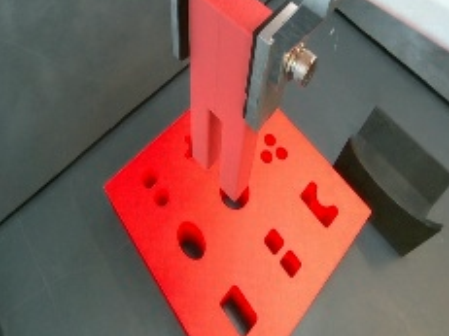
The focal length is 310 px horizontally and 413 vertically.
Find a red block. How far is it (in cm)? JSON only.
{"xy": [243, 245], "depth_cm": 34.0}
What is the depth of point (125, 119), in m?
0.466
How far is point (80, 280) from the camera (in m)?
0.368
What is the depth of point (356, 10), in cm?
55.8
